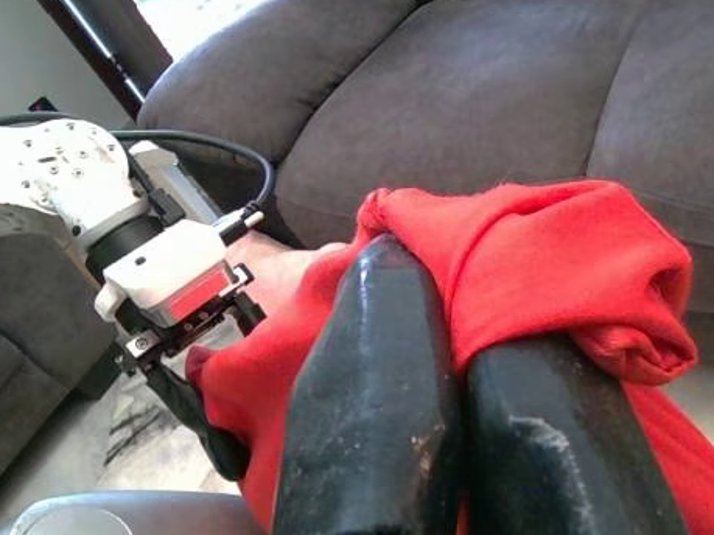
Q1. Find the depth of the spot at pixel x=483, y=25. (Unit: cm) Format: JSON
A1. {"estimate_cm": 93.9}

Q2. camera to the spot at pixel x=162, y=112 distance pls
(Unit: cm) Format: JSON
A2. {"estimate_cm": 98.3}

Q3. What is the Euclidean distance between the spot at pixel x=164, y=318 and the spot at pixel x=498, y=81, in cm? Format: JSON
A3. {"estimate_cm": 64.0}

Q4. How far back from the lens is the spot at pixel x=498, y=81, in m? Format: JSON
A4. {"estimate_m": 0.808}

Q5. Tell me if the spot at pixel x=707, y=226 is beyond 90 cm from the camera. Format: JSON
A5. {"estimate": false}

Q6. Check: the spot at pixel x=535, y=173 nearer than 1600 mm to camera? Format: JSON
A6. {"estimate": true}

